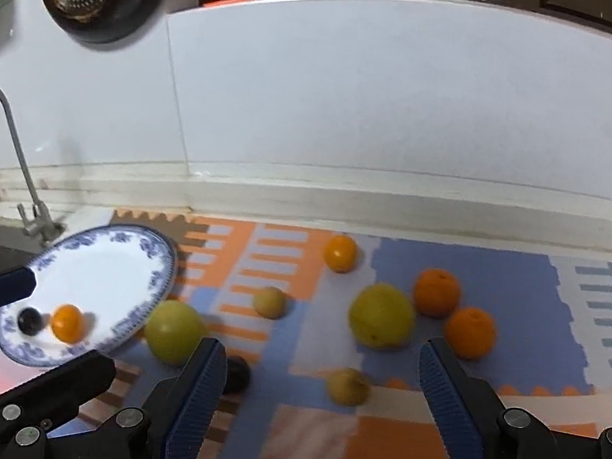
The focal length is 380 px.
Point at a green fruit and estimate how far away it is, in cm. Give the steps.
Location: (379, 316)
Edge pixels: (348, 315), (414, 315)
Size in the image = 414 - 348 = 66 px
Real size ≈ 4.8 cm
Depth = focal length × real size / size in the image = 380 × 4.8 / 66 = 27.6 cm
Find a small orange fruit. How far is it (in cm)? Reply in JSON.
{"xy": [470, 330], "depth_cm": 25.2}
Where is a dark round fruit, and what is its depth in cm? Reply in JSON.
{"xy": [30, 322], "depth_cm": 27.1}
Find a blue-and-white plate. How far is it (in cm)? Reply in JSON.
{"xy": [115, 272], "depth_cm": 35.4}
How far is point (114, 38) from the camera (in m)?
0.353
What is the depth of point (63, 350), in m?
0.256
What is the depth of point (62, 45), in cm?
37.1
